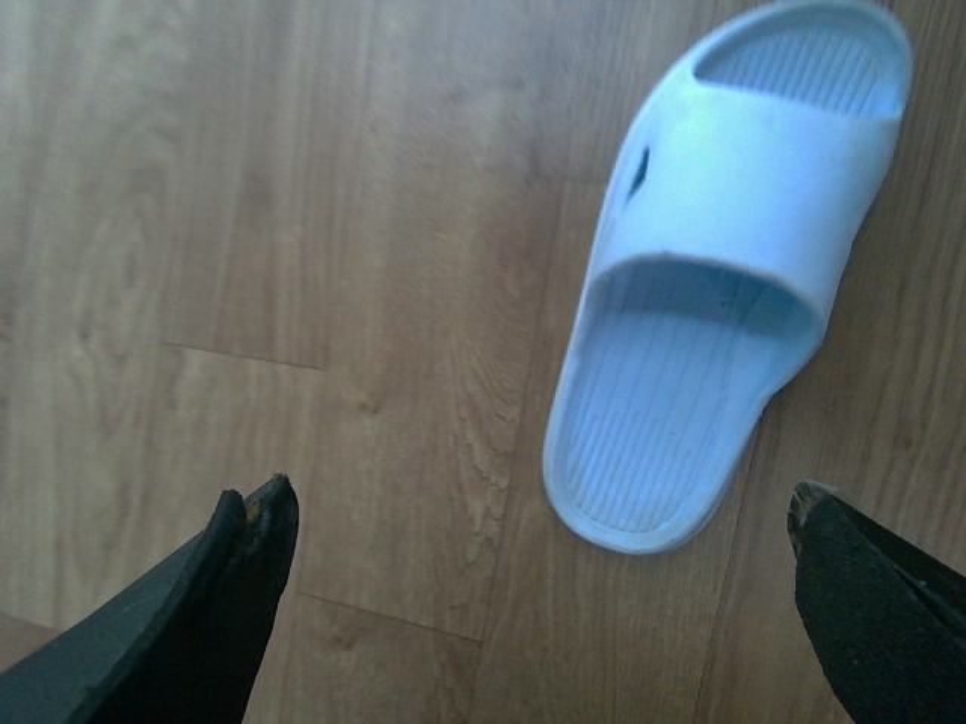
With respect to the fingers, the pale blue slide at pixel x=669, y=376 is located on the right.
Depth-wise, along the approach, the pale blue slide lies in front of the fingers by 5.8 in.
